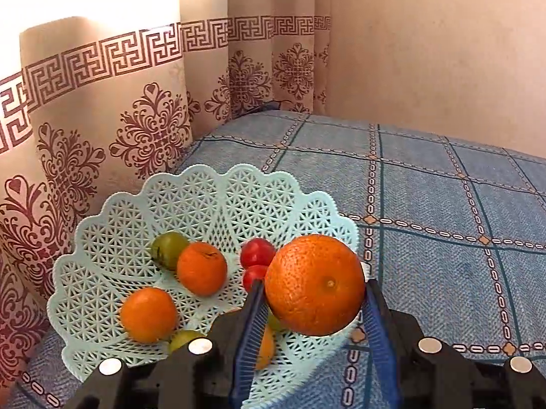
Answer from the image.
the orange located at (x=314, y=284) is the destination; in depth from the camera, the pale blue lattice basket located at (x=239, y=205) goes closer
Along the image's vertical axis, the pale blue lattice basket located at (x=239, y=205) is displaced from the orange located at (x=314, y=284) in this direction: up.
